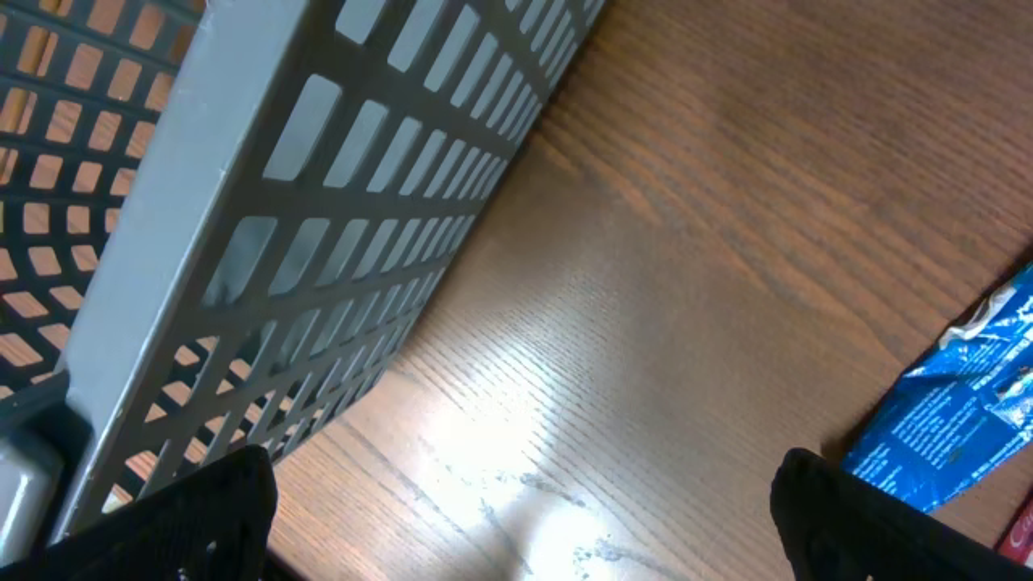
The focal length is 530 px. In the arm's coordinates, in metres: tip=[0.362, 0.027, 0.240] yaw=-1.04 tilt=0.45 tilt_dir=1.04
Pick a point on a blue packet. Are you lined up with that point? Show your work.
Blue packet: at (953, 422)
Spot straight below the gripper: (608, 317)
Error right in the picture: about 0.184 m
Error up in the picture: about -0.046 m
Picture right, in the arm's axes = (cos(yaw), sin(yaw)) = (cos(-1.04), sin(-1.04)) = (0.506, -0.862)
Picture up, in the arm's axes = (-sin(yaw), cos(yaw)) = (0.862, 0.506)
Move = error right * picture right + error up * picture up = 0.184 * (0.506, -0.862) + (-0.046) * (0.862, 0.506) = (0.053, -0.182) m
Goal = tip + move = (0.362, 0.027) + (0.053, -0.182) = (0.415, -0.155) m
Length of the move = sqrt(0.053^2 + (-0.182)^2) = 0.190 m
Lined up (within 0.02 m)? 0.190 >= 0.02, so no
